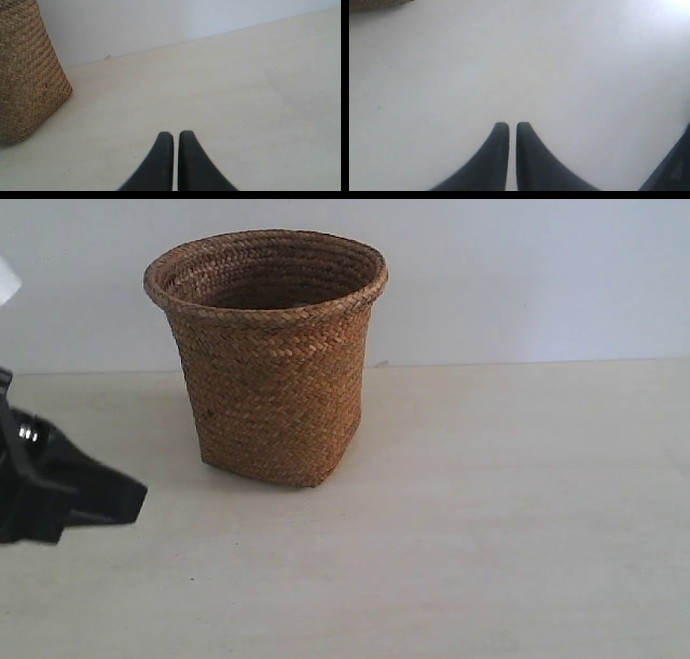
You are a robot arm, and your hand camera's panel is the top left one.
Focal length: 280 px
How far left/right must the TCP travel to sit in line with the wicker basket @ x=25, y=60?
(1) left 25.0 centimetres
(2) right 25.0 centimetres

1

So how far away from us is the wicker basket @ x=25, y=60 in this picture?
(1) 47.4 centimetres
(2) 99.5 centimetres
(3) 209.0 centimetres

1

